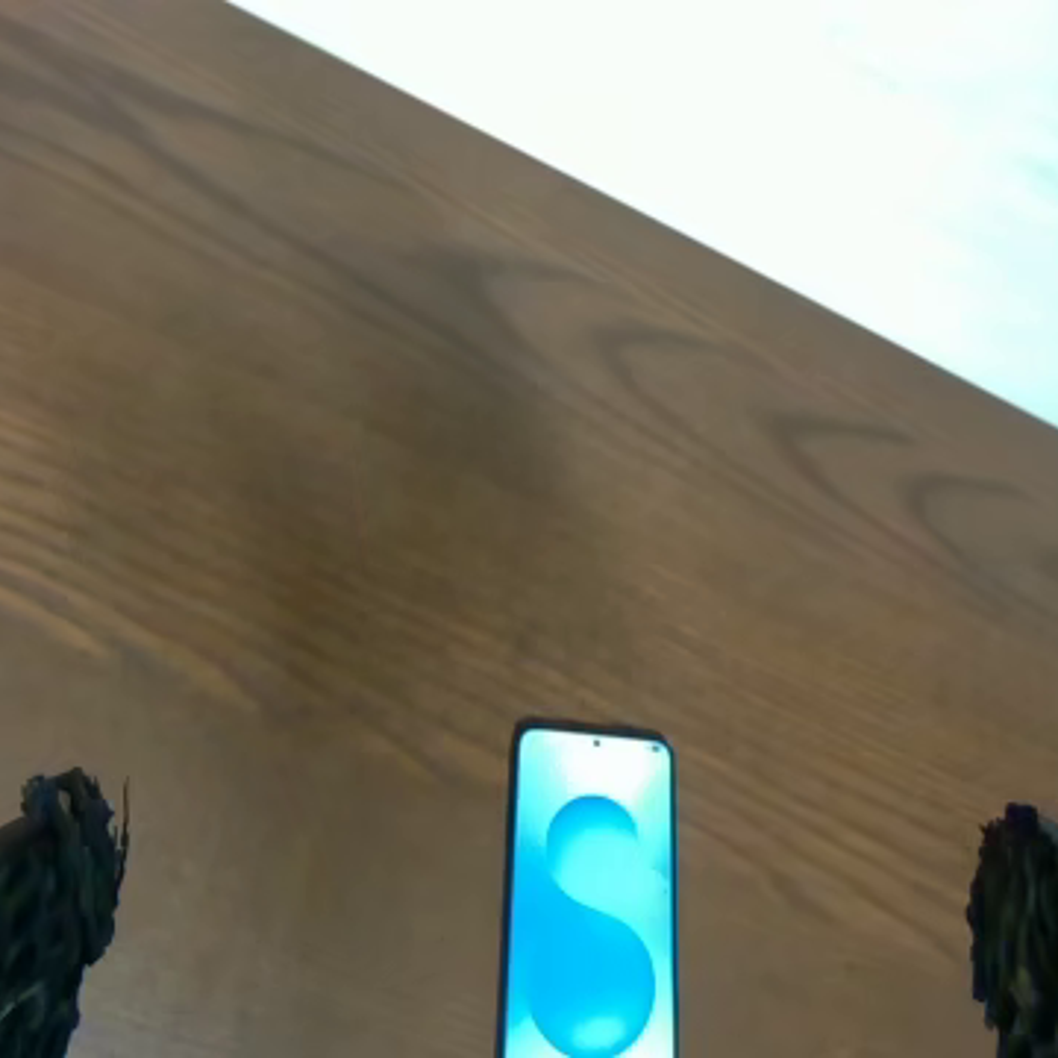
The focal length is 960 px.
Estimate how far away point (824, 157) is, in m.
0.505
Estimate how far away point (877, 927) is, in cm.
44.7
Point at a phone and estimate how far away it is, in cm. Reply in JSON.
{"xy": [586, 936], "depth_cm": 39.1}
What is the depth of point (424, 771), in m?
0.402
